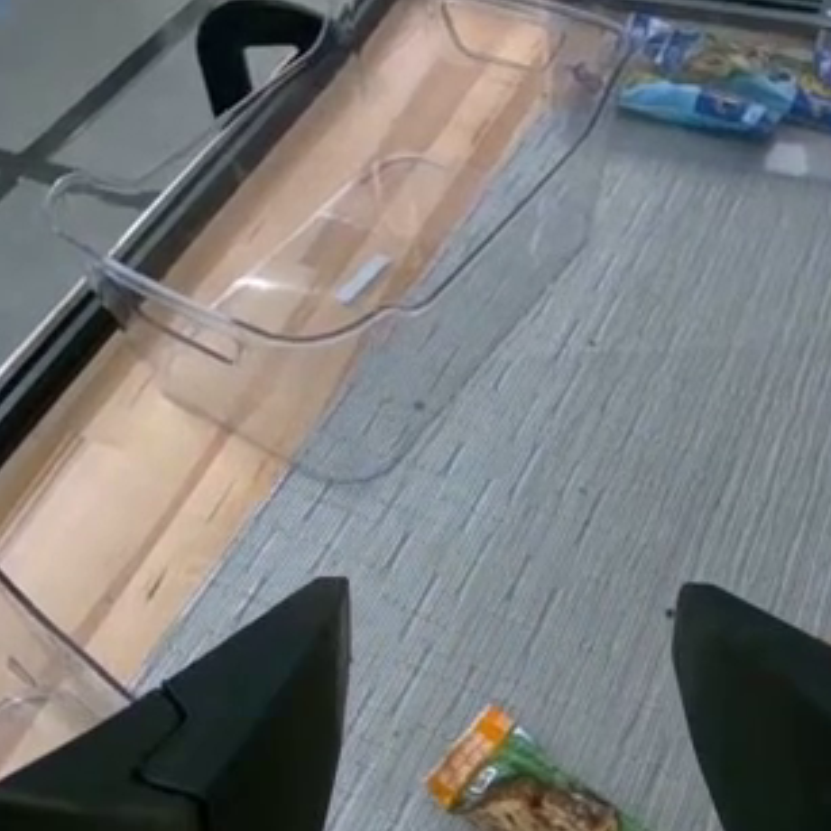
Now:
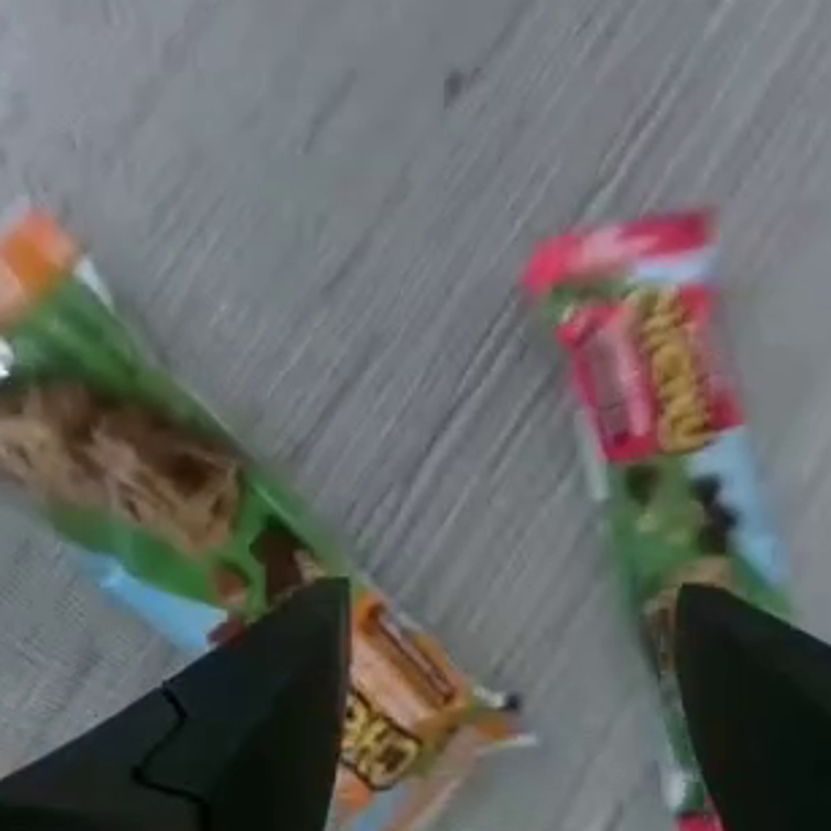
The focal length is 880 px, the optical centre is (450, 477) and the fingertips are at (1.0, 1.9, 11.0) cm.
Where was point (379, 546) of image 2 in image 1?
out of view
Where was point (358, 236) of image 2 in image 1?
[643, 690]
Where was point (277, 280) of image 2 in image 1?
[608, 723]
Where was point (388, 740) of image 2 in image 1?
out of view
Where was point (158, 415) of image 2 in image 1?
[568, 790]
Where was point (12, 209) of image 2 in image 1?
[481, 710]
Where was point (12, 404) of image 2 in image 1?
[501, 794]
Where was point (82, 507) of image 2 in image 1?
out of view
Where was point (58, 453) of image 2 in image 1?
[526, 814]
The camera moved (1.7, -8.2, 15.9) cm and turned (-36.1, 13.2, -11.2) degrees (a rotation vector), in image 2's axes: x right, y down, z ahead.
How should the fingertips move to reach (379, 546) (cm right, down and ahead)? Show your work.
In image 1: out of view, so can't triangulate
Depth ≈ 17.8 cm
Right of the camera = (x - centre x) × depth / focal length = (379 - 450) × 17.8 / 880 = -1.4 cm
Down from the camera = (y - centre y) × depth / focal length = (546 - 477) × 17.8 / 880 = 1.4 cm
From the fingertips = (right, down, depth) - fingertips = (-1.4, 1.4, 17.8) - (1.0, 1.9, 11.0) = (-2.4, -0.5, 6.8) cm
Between the fingers? no
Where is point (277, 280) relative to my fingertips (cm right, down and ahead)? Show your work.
In image 1: (608, 723)
Lens distortion: small
Corrected for the turn = (608, 723) rotated by (36.1, -13.2, 11.2) degrees = (405, 156)
Parallax in x = 405 - 277 = 128 px
Pixels from centre = 405 - 450 = -45 px
Depth = (focal length × move right - pixels from centre × move ahead) / parallax = (880 × 1.7 - (-45) × 15.9) / 128 = (1496 - (-715.5)) / 128 = 2211.5 / 128 = 17.3 cm
Right of the camera = (x - centre x) × depth / focal length = (277 - 450) × 17.3 / 880 = -3.4 cm
Down from the camera = (y - centre y) × depth / focal length = (280 - 477) × 17.3 / 880 = -3.9 cm
From the fingertips = (right, down, depth) - fingertips = (-3.4, -3.9, 17.3) - (1.0, 1.9, 11.0) = (-4.4, -5.8, 6.3) cm
Between the fingers? no
